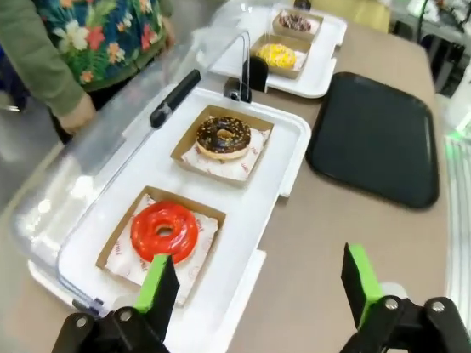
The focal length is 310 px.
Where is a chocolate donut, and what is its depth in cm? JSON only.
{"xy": [223, 136], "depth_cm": 53.1}
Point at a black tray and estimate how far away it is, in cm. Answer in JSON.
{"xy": [372, 143], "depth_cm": 56.9}
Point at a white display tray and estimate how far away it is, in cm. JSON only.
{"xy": [312, 85], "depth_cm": 66.9}
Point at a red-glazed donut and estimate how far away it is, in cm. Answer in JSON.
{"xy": [161, 215], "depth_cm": 41.6}
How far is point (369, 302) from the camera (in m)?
0.095
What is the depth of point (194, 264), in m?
0.400
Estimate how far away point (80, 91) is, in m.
0.563
